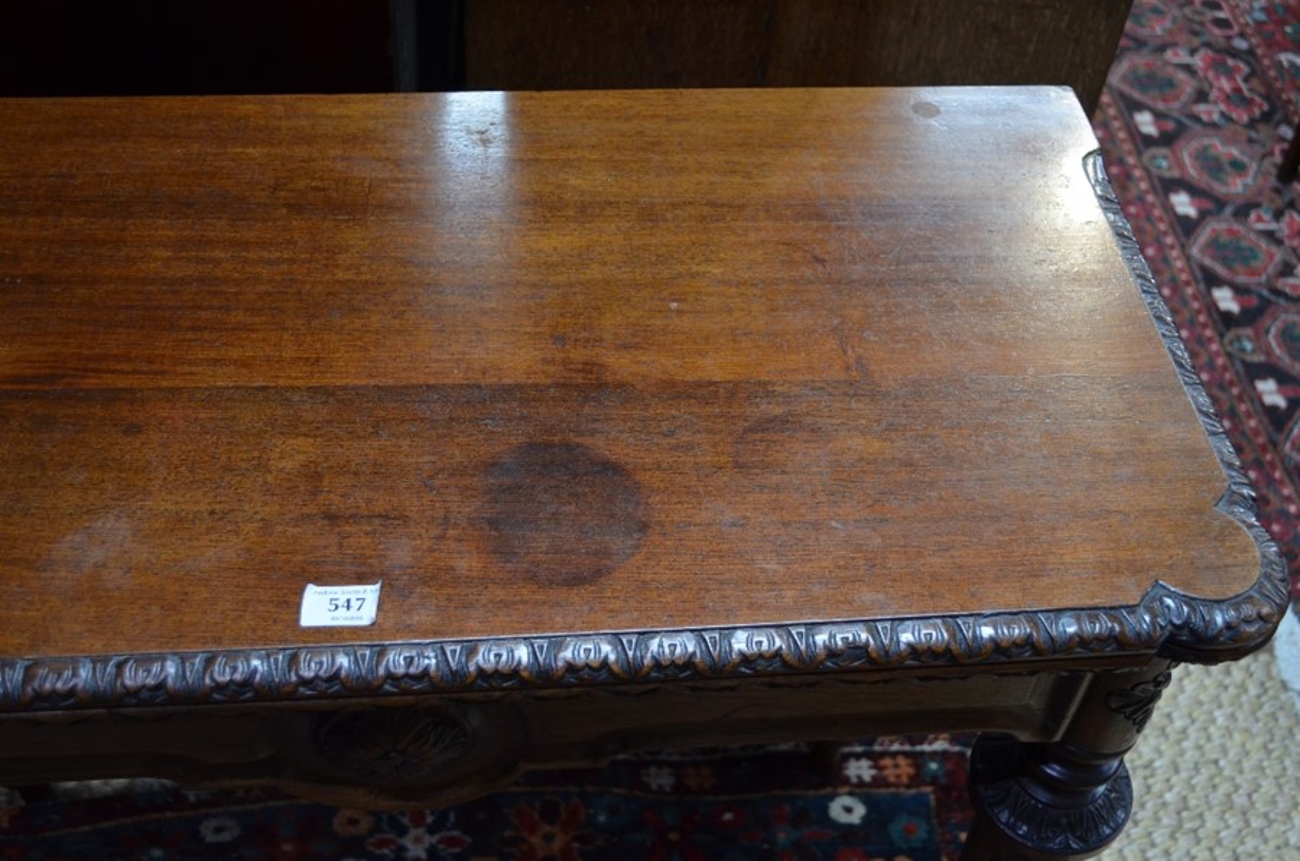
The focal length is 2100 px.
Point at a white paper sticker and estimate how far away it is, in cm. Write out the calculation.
Location: (338, 606)
Edge pixels: (299, 613), (377, 601)
Apparent span = √((377 - 299)² + (613 - 601)²) = 79 px
Real span ≈ 4.5 cm
Distance from the camera = focal length · real span / apparent span = 2100 · 4.5 / 79 = 119.6 cm
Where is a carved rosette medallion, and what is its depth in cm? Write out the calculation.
Location: (393, 743)
Edge pixels: (317, 743), (468, 743)
Apparent span = 468 - 317 = 151 px
Real span ≈ 9.0 cm
Distance from the camera = focal length · real span / apparent span = 2100 · 9.0 / 151 = 125.2 cm
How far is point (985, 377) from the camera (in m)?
1.33
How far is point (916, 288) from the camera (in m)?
1.40
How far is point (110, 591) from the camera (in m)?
1.20
